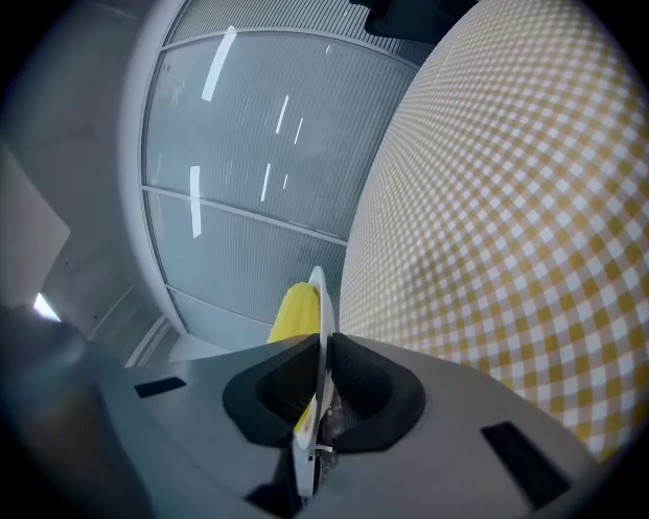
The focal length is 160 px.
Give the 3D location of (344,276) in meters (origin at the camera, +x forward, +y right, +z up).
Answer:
(0.596, 0.075, -0.064)

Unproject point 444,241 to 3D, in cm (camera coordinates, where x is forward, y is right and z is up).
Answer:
(17.5, 15.6, 2.3)

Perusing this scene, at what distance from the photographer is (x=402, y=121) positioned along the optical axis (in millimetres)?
381

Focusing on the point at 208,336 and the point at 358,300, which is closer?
the point at 358,300

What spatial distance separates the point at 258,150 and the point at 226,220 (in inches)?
19.24

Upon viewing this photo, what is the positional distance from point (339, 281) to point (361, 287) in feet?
2.418

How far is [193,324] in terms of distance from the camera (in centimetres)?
171.9

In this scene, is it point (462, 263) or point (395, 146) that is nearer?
point (462, 263)

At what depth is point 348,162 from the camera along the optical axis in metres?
0.724

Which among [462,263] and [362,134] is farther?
[362,134]

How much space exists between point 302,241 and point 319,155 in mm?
511

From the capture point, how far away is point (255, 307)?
136.8 cm

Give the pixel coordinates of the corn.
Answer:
(294, 310)

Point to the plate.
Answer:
(324, 316)

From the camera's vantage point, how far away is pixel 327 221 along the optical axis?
2.985 feet

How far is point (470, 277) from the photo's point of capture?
0.127m

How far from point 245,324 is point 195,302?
1.978ft

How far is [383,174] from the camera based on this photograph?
47.1 centimetres

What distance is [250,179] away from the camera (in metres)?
0.789
